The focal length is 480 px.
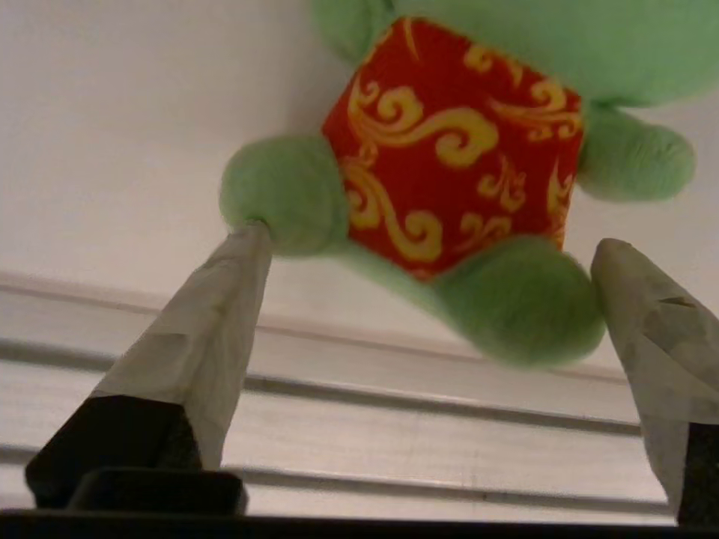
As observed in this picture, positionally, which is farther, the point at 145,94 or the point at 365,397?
the point at 365,397

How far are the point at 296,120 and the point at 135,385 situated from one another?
13.4 cm

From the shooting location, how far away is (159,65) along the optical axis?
0.179 m

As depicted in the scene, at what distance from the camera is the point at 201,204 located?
187mm

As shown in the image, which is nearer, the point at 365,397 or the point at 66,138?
the point at 66,138

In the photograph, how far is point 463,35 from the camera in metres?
0.123

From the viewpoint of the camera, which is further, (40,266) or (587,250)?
(587,250)

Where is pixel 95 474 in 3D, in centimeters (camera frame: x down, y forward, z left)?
(2.6, 6.4, 3.4)

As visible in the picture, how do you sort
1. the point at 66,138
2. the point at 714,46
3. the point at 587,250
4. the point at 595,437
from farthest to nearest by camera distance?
the point at 595,437 > the point at 587,250 > the point at 66,138 > the point at 714,46

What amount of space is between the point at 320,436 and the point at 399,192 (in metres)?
0.126

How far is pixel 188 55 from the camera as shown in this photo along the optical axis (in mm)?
181

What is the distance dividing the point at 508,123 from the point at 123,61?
13.9 cm

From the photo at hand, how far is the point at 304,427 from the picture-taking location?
0.209m

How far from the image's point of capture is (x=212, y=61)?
182mm

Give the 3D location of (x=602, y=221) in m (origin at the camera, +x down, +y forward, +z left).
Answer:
(-0.021, 0.206, -0.107)

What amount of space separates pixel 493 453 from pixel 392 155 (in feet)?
0.529

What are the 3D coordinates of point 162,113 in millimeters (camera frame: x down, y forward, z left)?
(-57, 181, 72)

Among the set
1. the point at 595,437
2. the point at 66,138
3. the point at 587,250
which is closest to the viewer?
the point at 66,138

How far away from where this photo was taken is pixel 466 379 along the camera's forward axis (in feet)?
0.713

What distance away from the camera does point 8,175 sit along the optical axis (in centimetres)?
17.6

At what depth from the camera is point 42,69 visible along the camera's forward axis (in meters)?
0.174

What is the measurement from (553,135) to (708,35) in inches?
1.96
